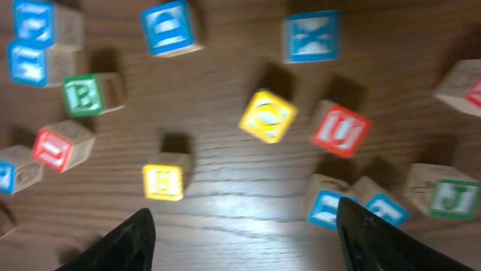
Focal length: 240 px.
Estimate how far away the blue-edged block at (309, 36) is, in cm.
15.4
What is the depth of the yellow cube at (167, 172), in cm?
20.9
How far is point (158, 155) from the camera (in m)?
0.21
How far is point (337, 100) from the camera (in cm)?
19.5
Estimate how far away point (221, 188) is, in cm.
22.7
